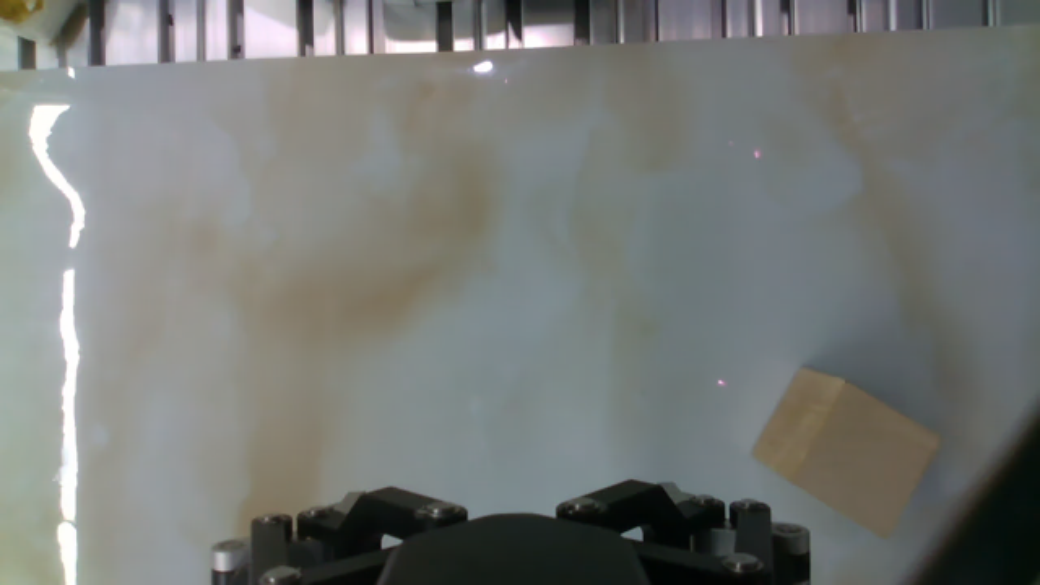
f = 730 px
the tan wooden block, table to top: 62 mm
